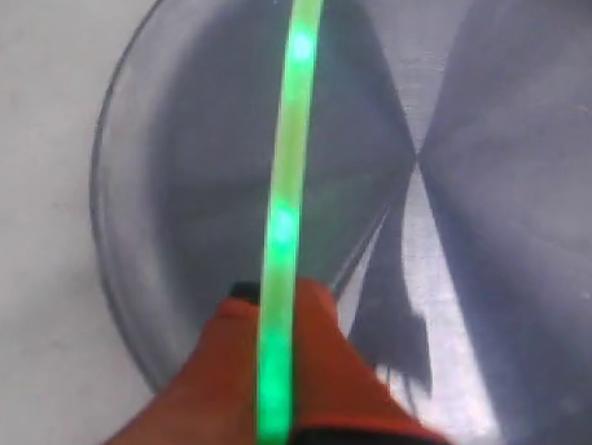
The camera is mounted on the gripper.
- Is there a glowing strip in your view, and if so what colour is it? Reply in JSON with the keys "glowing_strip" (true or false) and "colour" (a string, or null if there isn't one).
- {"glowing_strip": true, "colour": "green"}
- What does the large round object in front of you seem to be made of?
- Shiny metal
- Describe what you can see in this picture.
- A glowing green strip and a blurry orange-red part of the gripper are seen in front of a large, round, shiny metallic object on a pale surface.
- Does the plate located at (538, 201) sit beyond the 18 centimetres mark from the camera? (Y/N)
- Y
